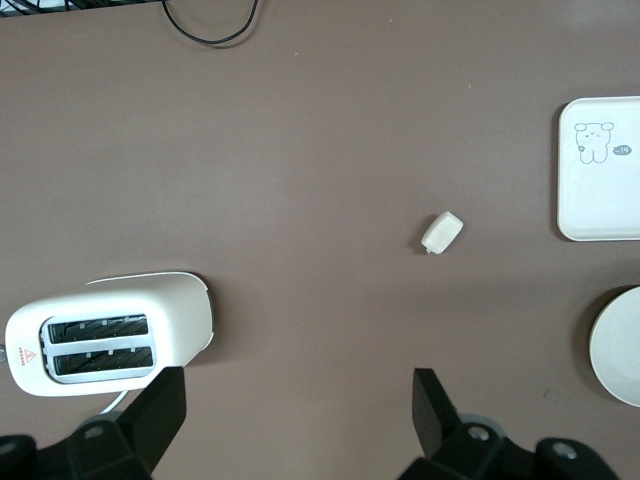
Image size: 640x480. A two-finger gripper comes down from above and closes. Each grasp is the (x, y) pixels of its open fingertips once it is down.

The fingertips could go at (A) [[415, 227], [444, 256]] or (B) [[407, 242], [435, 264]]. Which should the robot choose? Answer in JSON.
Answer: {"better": "A", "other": "slips"}

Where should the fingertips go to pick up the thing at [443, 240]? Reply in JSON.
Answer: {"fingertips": [[423, 221], [452, 244]]}

